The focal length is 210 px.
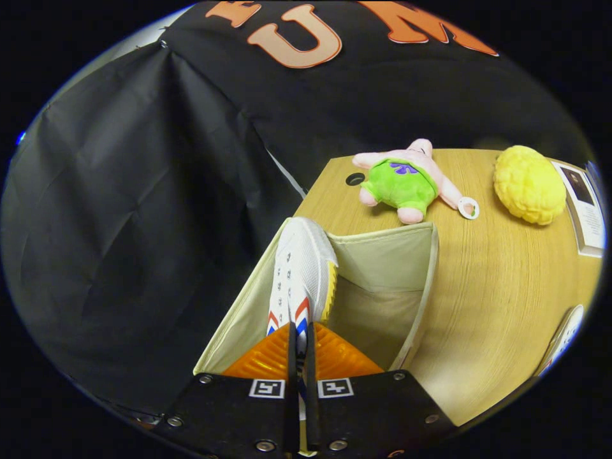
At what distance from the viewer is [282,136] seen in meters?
0.818

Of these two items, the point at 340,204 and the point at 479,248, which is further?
the point at 340,204

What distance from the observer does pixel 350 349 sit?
0.315ft

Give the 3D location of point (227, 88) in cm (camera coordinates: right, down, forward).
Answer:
(-32.0, -68.4, 63.5)

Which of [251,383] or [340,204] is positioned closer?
[251,383]

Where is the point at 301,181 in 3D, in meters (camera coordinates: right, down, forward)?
(-0.020, -0.282, 1.044)

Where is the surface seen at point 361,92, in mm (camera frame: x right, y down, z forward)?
(176, -503, 510)

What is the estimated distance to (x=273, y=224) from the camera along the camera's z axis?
918 millimetres

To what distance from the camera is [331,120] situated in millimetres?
668

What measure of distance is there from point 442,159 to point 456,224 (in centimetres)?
25.7

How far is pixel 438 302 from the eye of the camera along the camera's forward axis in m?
0.245

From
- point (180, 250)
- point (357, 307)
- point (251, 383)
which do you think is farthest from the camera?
point (180, 250)

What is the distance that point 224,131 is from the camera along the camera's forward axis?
0.707 meters

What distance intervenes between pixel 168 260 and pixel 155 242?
0.289ft

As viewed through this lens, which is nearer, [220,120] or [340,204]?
[340,204]

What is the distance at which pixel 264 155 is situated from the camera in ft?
2.800

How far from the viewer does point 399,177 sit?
1.050ft

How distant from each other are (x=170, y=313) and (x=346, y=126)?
104.2 cm

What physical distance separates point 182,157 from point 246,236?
1.506 ft

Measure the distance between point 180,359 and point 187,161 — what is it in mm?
947

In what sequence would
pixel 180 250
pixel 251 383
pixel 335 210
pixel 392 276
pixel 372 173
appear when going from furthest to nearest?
pixel 180 250
pixel 335 210
pixel 372 173
pixel 392 276
pixel 251 383

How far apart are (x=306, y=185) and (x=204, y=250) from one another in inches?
24.53

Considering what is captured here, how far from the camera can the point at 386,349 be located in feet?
0.749
